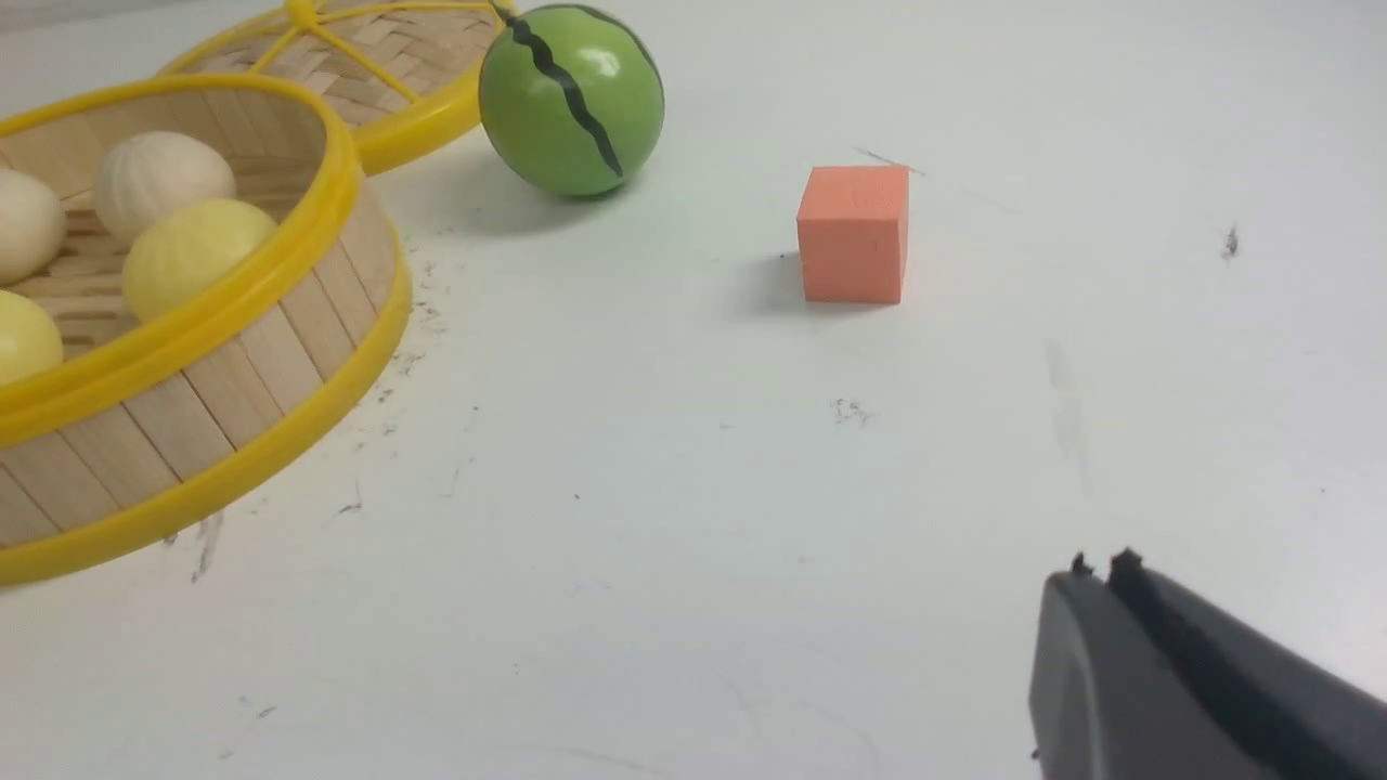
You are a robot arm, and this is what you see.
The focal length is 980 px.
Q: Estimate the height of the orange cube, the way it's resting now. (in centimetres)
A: 3.7 cm
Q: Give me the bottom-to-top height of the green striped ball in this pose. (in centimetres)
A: 7.3 cm
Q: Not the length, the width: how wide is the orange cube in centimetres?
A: 3.6 cm
